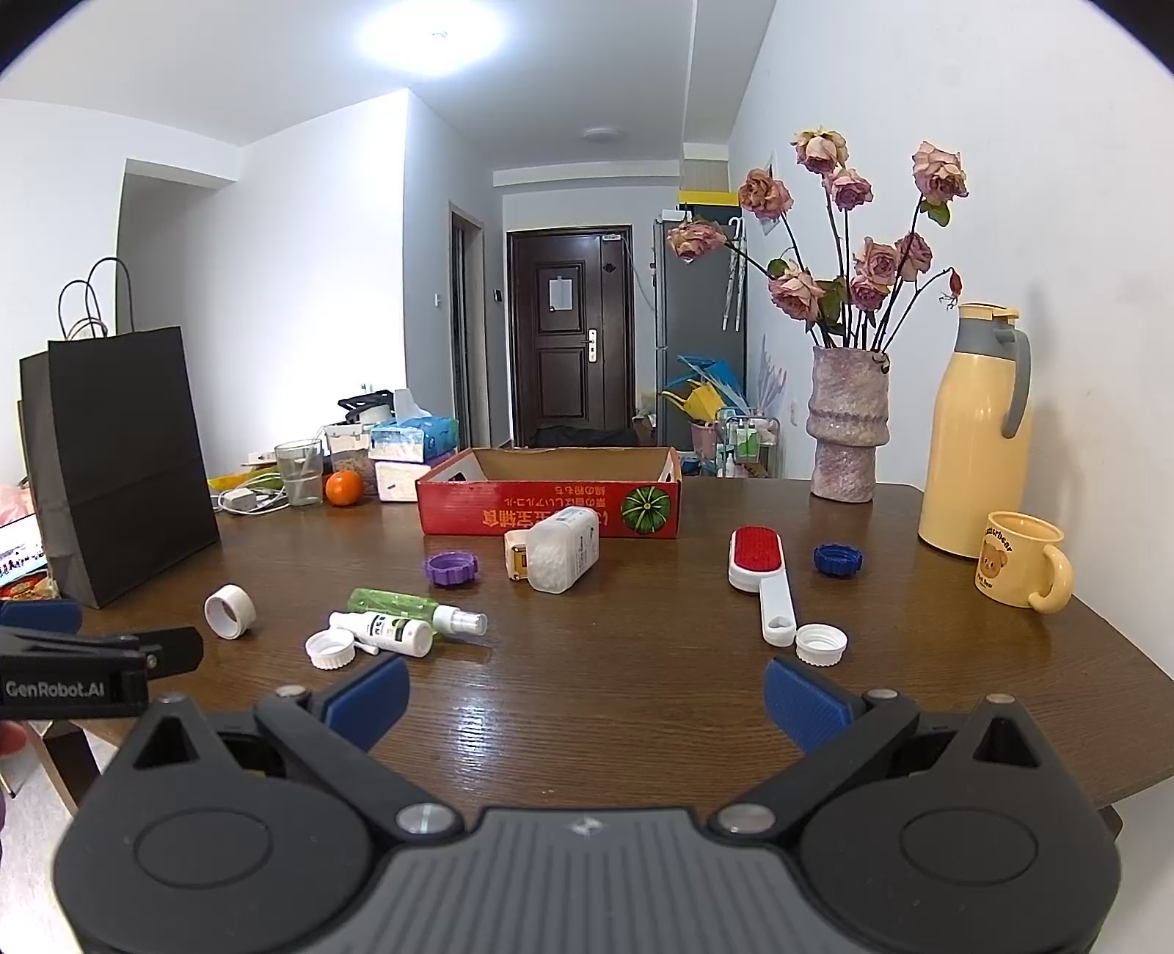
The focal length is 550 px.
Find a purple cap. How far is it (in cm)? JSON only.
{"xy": [452, 569], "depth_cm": 53.0}
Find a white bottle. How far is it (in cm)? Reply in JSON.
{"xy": [386, 632], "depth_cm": 40.7}
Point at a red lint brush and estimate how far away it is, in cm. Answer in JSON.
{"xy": [764, 573], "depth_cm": 49.6}
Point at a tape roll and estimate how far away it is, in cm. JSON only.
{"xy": [230, 611], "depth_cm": 42.9}
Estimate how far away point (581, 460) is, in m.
0.867
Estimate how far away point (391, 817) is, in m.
0.055
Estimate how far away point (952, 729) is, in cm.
7.3
